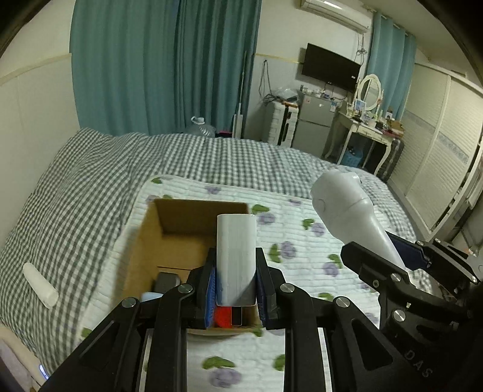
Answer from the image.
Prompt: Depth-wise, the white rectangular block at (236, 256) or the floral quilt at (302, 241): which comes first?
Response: The white rectangular block.

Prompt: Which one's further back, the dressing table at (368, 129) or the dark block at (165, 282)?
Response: The dressing table.

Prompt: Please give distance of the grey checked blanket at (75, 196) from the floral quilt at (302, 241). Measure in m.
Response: 0.586 m.

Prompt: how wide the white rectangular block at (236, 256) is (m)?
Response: 0.021 m.

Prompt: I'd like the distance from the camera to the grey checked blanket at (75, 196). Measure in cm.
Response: 34.7 cm.

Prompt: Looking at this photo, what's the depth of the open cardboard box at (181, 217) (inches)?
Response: 14.2 in.

